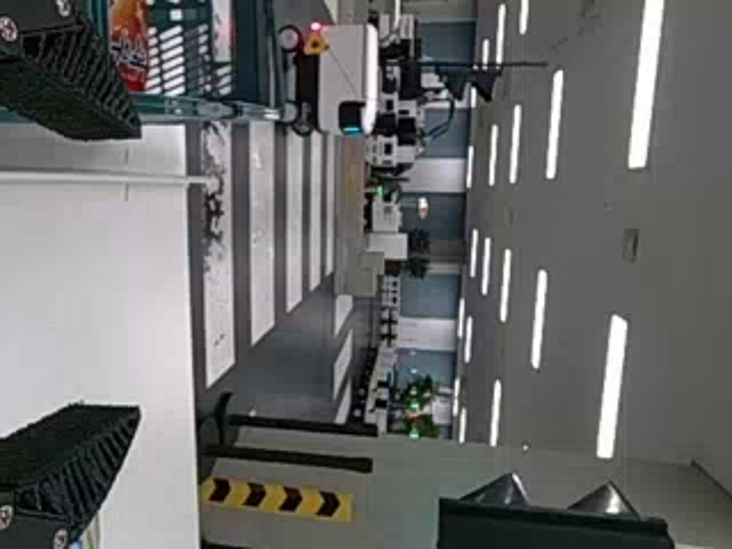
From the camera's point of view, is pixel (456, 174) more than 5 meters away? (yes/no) yes
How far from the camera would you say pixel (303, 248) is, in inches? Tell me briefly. In this image, the depth of pixel (303, 248) is roughly 187.1 inches.
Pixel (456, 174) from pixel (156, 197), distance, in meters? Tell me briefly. The vector from pixel (456, 174) to pixel (156, 197) has a length of 12.345 meters.
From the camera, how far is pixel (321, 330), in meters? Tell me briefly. Along the camera's viewing axis, pixel (321, 330) is 5.918 meters out.
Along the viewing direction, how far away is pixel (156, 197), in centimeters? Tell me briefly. The distance from the camera to pixel (156, 197) is 55.6 centimeters.
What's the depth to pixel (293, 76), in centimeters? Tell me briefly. The camera is separated from pixel (293, 76) by 401.6 centimeters.
